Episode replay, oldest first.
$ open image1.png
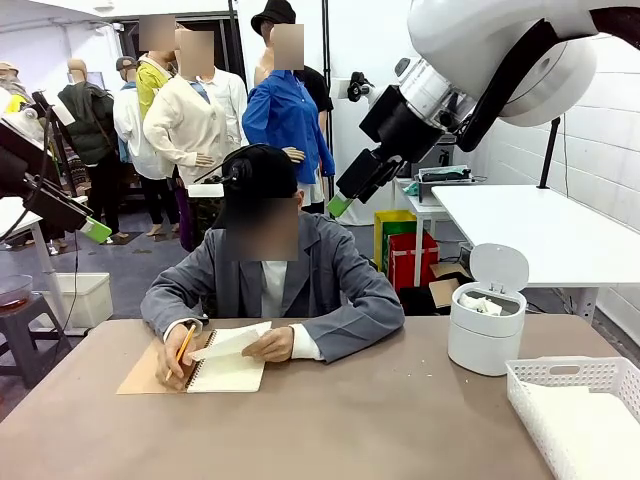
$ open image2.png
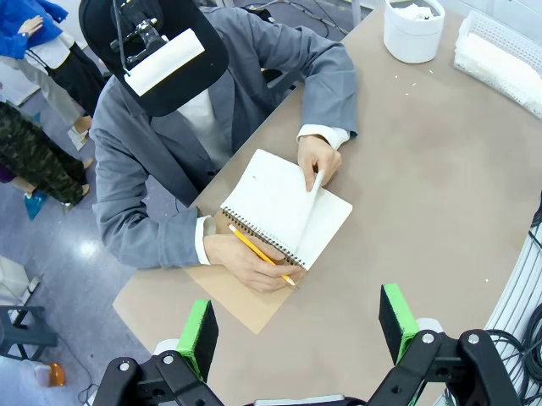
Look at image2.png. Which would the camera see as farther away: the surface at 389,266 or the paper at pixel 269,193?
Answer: It's the paper at pixel 269,193.
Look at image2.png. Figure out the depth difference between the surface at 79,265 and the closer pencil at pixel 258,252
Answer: It's 1.15 metres deeper.
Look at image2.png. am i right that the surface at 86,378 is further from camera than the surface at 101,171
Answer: Yes
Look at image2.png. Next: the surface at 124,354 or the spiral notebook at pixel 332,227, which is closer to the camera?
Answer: Going with the spiral notebook at pixel 332,227.
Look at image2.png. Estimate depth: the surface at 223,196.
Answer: I'd estimate 0.60 metres.
